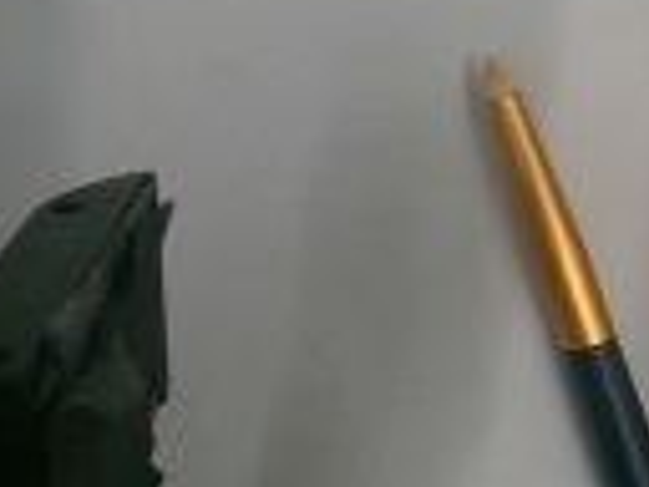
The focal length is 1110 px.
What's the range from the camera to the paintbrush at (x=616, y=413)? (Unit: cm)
14.9 centimeters.
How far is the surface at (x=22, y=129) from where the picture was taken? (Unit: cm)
14.0 centimeters.
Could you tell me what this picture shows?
A blurry view of a thin brush with a gold-coloured metal part and a dark handle lying on a plain grey surface, with a dark, rough-edged shape at the left.
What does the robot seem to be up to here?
It may be reaching toward a paintbrush, though the photo alone doesn't make the task certain.
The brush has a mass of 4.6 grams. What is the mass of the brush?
4.6 grams
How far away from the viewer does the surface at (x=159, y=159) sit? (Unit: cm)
14.3 centimeters.
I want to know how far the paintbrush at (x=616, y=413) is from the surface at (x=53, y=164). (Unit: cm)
8.1 centimeters.
